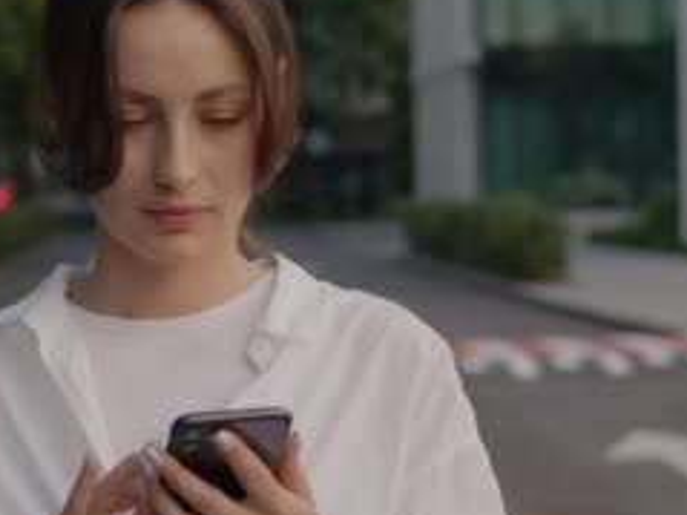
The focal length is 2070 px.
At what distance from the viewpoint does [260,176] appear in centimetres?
210

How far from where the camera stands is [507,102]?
5552 cm

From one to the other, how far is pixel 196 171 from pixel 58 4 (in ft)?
0.72

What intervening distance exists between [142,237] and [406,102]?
70.1 meters

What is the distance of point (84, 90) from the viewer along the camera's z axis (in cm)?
200

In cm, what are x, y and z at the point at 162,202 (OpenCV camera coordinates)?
(-18, -5, 204)

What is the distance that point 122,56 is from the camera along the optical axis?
6.55 ft

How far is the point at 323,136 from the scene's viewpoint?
64449 millimetres

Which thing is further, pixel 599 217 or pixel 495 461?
pixel 599 217

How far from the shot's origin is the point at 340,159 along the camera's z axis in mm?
73948

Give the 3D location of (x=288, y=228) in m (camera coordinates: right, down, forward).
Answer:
(-1.57, -0.83, 59.40)

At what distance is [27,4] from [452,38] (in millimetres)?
20669

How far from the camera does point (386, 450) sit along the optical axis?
81.1 inches

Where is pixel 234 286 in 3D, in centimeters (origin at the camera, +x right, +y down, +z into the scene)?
(-11, 3, 215)

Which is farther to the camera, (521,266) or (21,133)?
(21,133)

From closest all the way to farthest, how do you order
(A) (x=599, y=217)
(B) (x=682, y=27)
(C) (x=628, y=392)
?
(C) (x=628, y=392) → (B) (x=682, y=27) → (A) (x=599, y=217)

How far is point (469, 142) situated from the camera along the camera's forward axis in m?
49.5

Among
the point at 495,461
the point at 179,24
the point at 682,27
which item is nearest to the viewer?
the point at 179,24

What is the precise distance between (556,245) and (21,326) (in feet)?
78.2

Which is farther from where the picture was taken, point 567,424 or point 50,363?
point 567,424

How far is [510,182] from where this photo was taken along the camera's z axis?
184 feet

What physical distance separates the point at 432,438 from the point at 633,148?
180ft

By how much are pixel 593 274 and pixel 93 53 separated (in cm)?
2637
